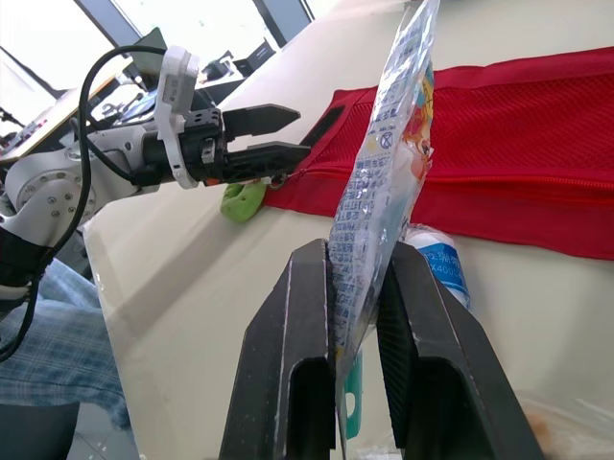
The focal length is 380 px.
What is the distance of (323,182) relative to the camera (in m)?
0.336

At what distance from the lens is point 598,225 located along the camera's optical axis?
191 mm

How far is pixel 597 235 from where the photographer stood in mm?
189

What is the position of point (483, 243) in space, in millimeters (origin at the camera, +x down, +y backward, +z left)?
(8, -225, -105)

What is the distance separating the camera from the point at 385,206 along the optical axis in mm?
72

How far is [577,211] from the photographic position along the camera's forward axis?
0.201 metres

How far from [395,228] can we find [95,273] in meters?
0.531

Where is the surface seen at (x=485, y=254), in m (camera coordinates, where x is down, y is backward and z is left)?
(0.014, -0.220, -0.104)

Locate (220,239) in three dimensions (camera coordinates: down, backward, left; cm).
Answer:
(0.8, -38.8, 9.1)

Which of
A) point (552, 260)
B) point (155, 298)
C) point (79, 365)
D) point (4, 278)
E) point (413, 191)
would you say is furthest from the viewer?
point (79, 365)

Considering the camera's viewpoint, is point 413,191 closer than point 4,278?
Yes

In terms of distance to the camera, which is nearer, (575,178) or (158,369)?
(575,178)

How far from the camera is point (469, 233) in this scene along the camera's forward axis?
0.231 metres

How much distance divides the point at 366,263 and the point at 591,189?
0.196 metres

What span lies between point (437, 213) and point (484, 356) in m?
0.204

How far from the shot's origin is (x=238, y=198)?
37.3 centimetres

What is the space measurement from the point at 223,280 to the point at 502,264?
0.752 ft

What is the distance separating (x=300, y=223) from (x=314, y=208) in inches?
0.71

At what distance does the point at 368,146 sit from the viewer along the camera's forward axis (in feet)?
0.280

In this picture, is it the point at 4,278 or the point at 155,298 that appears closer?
the point at 4,278

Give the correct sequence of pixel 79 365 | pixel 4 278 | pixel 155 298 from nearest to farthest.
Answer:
1. pixel 4 278
2. pixel 155 298
3. pixel 79 365

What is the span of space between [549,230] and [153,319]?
13.21 inches

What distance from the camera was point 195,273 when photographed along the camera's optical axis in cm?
37.2
